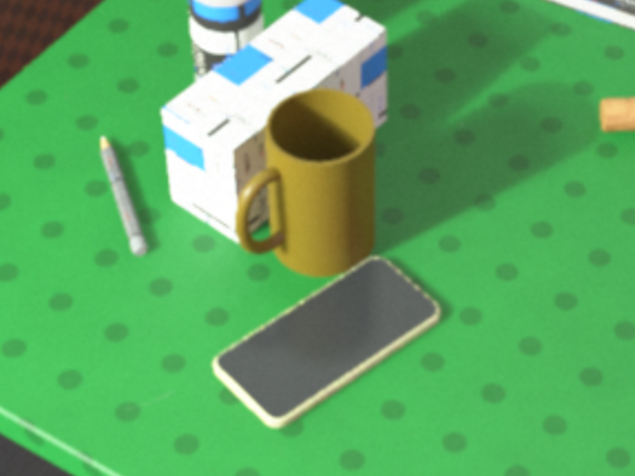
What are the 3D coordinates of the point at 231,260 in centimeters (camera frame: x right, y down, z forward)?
(-6.1, 1.6, 144.4)

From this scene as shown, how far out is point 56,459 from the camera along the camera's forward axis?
4.459 feet

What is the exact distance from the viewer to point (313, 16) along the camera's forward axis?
1.47m

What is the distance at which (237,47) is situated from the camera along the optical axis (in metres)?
1.51

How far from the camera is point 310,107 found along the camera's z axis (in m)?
1.41

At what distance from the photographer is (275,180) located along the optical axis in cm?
136.8

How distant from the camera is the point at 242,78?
1431mm

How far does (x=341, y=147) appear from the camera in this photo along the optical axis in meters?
1.43

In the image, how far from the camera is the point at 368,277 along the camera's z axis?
4.654 ft

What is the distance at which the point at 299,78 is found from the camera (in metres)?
1.43
